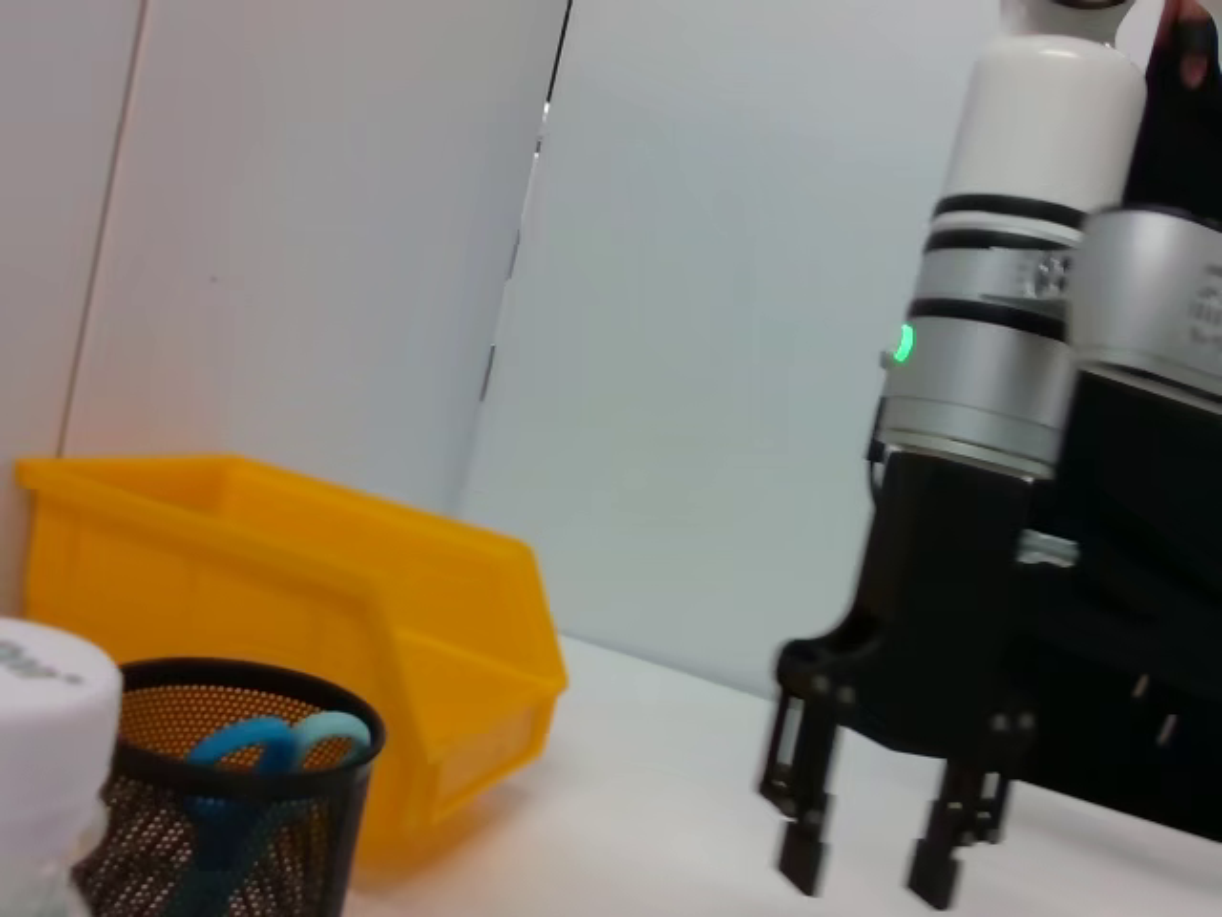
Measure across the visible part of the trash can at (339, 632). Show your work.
Real size: about 23.3 cm
Edges: (124, 457), (510, 772)
Size in the image = sqrt((510 - 124)^2 + (772 - 457)^2) = 498 px
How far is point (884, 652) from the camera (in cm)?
36.6
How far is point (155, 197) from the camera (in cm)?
53.3
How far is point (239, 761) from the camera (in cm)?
30.5
